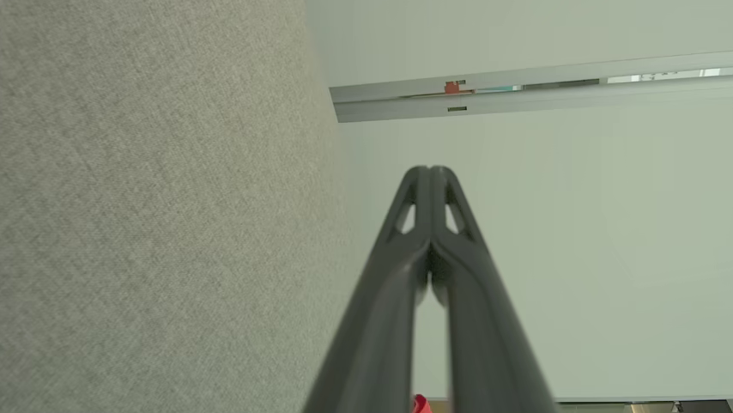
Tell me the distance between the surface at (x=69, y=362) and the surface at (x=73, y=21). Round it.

roughly 13 cm

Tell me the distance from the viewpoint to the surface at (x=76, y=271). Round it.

roughly 17 cm

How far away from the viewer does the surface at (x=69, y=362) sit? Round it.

roughly 17 cm

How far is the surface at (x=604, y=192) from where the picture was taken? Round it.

roughly 79 cm

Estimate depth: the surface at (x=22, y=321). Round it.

roughly 15 cm

